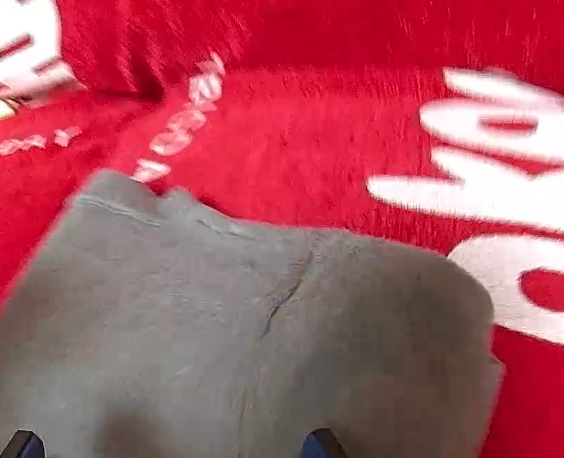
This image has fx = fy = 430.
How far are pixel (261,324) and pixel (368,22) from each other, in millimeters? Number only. 242
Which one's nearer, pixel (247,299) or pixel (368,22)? pixel (247,299)
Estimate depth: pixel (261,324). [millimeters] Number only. 146
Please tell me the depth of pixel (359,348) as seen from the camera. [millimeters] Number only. 125
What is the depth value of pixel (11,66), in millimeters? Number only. 429
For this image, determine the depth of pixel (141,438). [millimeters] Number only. 118
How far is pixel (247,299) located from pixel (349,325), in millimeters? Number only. 43
